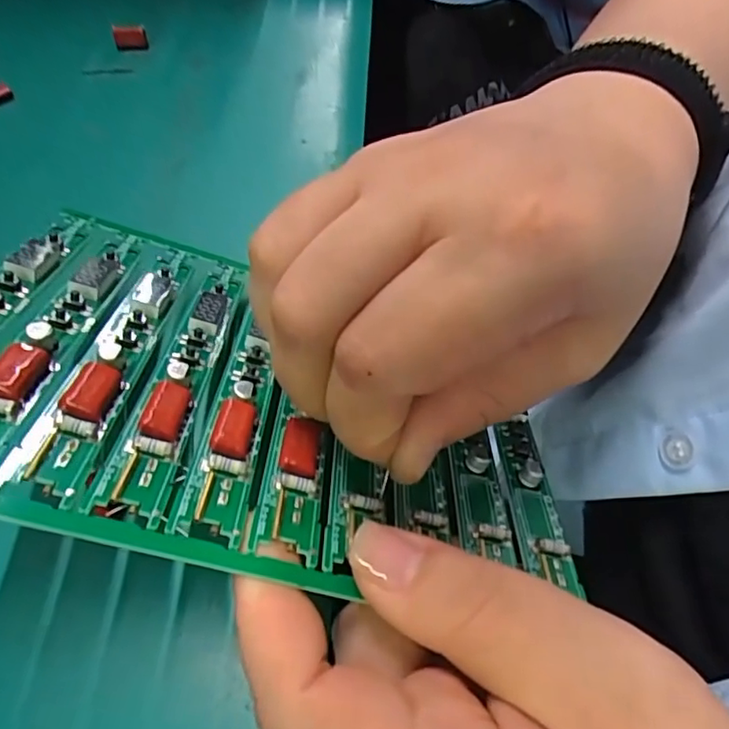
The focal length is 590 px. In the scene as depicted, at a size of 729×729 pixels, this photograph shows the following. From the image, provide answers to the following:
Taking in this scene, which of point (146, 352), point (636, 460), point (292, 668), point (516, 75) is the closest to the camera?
point (292, 668)

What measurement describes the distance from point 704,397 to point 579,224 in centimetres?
8.8

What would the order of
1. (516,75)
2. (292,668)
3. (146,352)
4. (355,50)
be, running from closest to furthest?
(292,668), (146,352), (355,50), (516,75)

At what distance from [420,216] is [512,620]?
0.260ft

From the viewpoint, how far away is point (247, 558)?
0.12m

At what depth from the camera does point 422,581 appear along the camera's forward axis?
0.383ft

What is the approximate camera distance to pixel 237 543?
122 mm

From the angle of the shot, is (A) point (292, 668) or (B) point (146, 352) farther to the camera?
(B) point (146, 352)

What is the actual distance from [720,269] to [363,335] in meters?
0.12

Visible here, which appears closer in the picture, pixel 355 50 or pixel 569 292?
pixel 569 292

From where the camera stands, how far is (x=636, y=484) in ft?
0.62

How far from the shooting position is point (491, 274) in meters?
0.11

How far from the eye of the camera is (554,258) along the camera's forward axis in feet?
0.37

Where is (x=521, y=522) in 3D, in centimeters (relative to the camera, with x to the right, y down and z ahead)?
(4.2, 4.2, 15.6)

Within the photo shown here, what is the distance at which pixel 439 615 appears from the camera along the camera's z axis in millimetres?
113

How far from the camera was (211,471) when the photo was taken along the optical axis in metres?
0.13

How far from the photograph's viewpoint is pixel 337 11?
323 mm

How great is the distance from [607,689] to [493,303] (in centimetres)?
7.3

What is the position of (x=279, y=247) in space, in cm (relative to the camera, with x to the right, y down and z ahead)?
(-1.8, -2.5, 12.6)

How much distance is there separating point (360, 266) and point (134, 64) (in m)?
0.25

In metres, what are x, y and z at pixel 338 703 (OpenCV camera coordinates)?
(-0.005, 0.059, 0.103)

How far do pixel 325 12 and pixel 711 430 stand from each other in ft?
0.95
